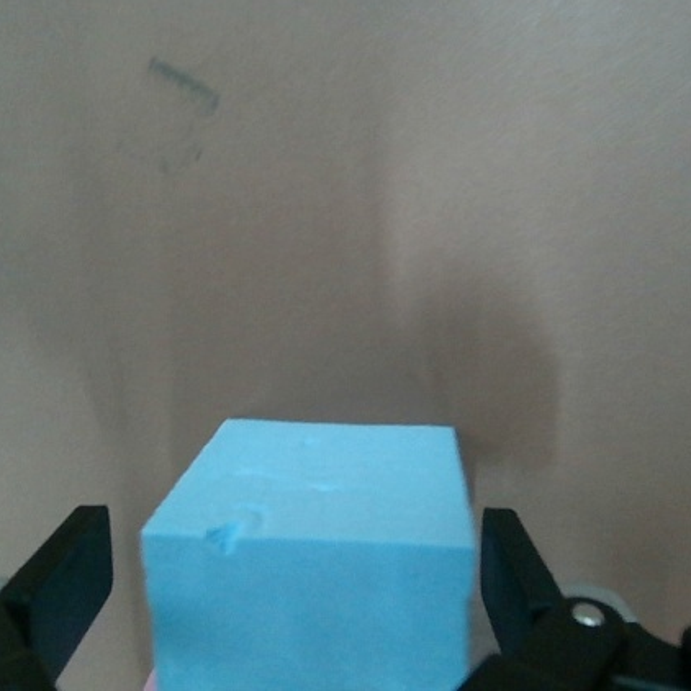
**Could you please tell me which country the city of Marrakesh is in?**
Marrakesh is in Morocco.

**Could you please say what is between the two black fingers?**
A light blue block

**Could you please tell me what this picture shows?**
A light blue block sits between two black gripper fingers, in front of a plain greyish-beige surface with a few dark marks.

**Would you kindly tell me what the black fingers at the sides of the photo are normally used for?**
They are normally used for gripping and holding objects.

**distance left right from fingers to the light blue block @ (311, 552)? (Unit: centimeters) Format: JSON Use signs: + is left.**
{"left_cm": -0.6}

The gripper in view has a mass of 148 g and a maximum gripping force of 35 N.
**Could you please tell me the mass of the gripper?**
148 g

